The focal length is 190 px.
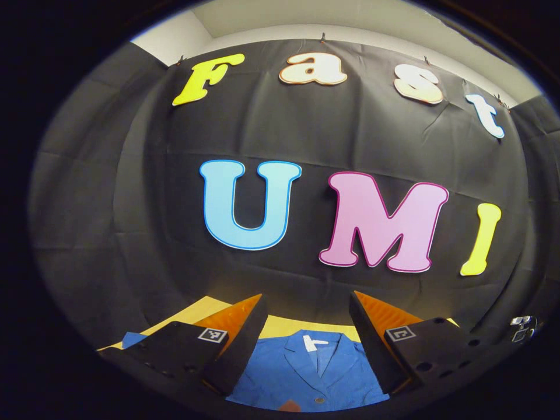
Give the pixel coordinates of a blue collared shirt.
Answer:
(312, 373)

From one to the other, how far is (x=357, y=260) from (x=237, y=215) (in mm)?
393

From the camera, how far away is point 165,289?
0.696m

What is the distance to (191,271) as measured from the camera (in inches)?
27.22

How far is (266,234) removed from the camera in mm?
557

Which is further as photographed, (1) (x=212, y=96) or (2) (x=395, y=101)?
(1) (x=212, y=96)

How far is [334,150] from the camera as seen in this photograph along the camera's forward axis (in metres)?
0.475

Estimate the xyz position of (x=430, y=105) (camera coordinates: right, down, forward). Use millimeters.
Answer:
(457, -392, 352)

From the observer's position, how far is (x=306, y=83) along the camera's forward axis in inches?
18.75

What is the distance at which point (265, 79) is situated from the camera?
0.512 metres

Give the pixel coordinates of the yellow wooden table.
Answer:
[283, 326]

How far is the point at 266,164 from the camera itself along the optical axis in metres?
0.531

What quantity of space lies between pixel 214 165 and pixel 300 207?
32.5cm

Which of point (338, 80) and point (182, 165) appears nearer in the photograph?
point (338, 80)

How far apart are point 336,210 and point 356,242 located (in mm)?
115

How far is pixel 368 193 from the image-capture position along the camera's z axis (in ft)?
1.462

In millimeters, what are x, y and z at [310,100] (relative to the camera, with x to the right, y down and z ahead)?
(79, -385, 480)

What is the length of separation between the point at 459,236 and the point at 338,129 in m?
0.521
